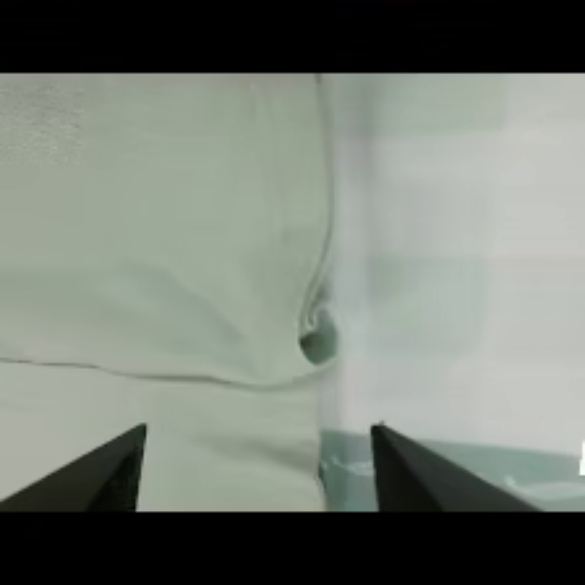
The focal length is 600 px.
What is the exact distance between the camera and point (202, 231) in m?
0.238

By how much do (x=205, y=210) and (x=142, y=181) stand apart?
0.028 meters

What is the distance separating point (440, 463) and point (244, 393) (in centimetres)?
12.9

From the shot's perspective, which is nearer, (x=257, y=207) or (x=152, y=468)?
(x=257, y=207)

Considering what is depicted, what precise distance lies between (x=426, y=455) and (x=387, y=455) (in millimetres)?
14

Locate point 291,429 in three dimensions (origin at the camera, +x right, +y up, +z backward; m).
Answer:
(0.017, -0.048, -0.275)

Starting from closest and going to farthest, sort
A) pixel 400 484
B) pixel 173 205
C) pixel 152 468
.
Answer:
pixel 400 484
pixel 173 205
pixel 152 468

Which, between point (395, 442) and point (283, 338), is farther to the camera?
point (283, 338)

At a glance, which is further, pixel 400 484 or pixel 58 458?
pixel 58 458

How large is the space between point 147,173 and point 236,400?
4.34 inches

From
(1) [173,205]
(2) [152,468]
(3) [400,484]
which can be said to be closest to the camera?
(3) [400,484]

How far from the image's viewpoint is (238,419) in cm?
28.3

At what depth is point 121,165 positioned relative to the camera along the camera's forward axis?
23.8 cm

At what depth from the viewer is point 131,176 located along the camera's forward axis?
0.238 m

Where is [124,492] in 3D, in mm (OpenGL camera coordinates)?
(-37, -48, -171)

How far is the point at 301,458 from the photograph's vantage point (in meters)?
0.281

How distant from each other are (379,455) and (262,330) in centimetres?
8.5

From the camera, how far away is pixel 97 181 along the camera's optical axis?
24.5cm

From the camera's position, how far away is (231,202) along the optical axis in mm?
228

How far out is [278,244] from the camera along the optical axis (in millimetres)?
231

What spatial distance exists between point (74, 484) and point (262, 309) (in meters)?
0.123

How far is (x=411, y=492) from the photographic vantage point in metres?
0.162

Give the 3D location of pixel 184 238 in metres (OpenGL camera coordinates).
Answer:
(-0.028, 0.035, -0.242)
